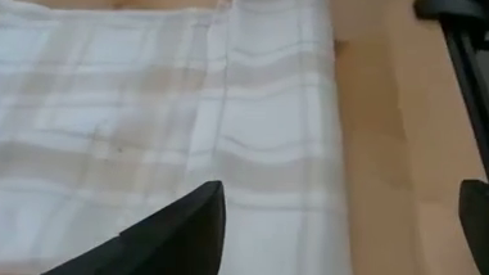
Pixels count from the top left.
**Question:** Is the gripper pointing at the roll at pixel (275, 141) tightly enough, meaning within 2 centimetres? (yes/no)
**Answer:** no

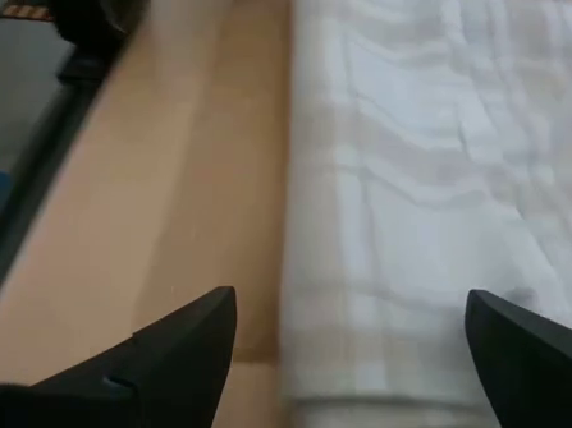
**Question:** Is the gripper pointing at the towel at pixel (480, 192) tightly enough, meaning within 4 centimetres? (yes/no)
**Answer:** no

